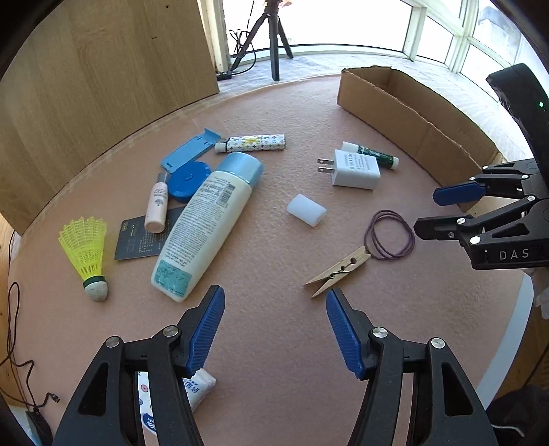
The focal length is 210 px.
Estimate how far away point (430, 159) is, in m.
0.201
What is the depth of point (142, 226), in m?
0.190
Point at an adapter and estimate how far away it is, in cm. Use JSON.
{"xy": [356, 169], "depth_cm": 18.8}
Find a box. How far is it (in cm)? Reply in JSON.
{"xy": [411, 116], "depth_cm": 18.5}
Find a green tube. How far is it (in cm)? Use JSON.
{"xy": [372, 154], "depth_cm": 21.2}
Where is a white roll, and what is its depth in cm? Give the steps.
Pixel: (306, 210)
Edge pixels: (291, 201), (321, 219)
Size in the image = √((321 - 291)² + (219 - 201)²) = 35 px
Real size ≈ 3.2 cm
Distance = focal length · real size / size in the image = 210 · 3.2 / 35 = 19.2 cm
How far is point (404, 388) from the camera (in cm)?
11.6
